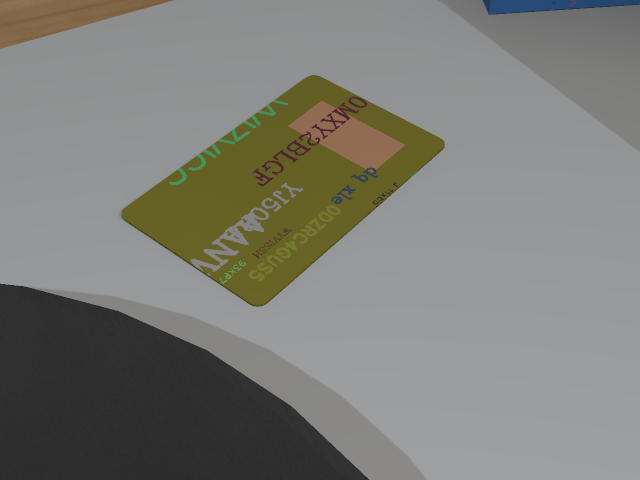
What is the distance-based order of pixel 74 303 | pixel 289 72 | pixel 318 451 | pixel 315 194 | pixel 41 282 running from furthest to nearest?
1. pixel 289 72
2. pixel 315 194
3. pixel 41 282
4. pixel 74 303
5. pixel 318 451

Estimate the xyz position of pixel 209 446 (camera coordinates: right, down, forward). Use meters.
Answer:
(-0.021, 0.040, 0.195)

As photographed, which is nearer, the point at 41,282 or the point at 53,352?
the point at 53,352

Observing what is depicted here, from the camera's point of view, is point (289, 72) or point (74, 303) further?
point (289, 72)

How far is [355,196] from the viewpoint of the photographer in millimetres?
289

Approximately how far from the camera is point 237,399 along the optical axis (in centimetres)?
18.9

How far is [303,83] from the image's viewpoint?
32.5 cm

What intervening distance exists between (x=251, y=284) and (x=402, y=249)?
43 millimetres

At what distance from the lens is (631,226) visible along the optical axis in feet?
0.928

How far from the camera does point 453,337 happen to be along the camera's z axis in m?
0.255

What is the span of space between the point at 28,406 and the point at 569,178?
0.168 m

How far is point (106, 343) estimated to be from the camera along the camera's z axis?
0.201m

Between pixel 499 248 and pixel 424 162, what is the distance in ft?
0.127

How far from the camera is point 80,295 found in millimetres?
263

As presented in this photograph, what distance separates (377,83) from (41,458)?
0.169 m

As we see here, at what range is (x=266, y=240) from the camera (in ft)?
0.908

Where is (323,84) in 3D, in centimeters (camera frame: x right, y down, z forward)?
(0.1, -5.0, 32.5)

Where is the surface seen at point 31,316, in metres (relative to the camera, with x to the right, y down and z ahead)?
(-0.058, 0.015, 0.204)

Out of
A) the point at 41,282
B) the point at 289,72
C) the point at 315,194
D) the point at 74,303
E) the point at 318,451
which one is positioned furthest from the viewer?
the point at 289,72

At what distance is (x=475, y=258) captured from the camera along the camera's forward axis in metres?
0.274

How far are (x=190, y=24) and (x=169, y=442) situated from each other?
0.189 meters

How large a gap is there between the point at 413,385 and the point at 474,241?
0.053 meters

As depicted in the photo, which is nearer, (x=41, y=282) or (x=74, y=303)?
(x=74, y=303)
